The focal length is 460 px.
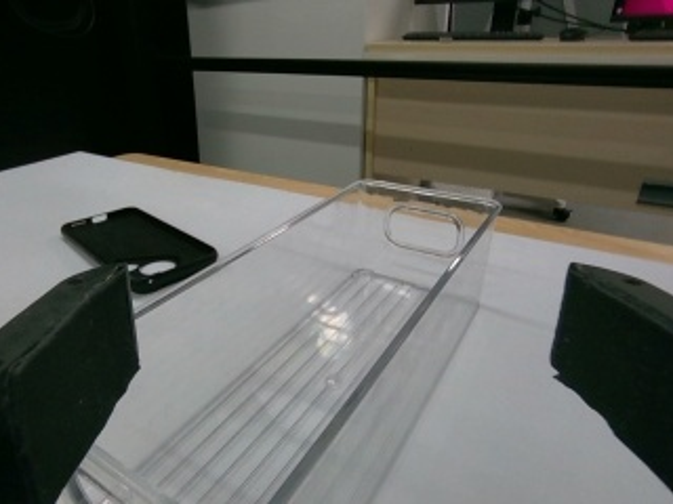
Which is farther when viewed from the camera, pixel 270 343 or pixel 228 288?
pixel 270 343

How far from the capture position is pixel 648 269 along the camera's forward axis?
369 mm

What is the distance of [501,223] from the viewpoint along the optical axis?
498 millimetres

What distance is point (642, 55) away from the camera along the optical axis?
1.15 meters

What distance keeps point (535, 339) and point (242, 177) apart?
18.72 inches

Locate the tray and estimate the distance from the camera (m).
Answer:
[331,358], 0.261 m

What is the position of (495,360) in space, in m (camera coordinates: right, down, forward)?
(0.090, 0.062, 0.267)

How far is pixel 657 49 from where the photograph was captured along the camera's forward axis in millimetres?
1129

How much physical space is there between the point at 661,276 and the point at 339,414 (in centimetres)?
33.7

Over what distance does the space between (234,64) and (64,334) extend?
1.44 metres

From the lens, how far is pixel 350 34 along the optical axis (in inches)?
56.79

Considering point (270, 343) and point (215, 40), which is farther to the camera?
point (215, 40)

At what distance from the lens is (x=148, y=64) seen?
1.51 metres

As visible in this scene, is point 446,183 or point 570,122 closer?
point 570,122

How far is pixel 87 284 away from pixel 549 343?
274 mm

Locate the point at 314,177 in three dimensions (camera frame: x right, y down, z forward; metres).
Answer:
(-0.086, -0.283, 1.733)

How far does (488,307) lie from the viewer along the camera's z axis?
318mm

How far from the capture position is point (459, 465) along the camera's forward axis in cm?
20.2
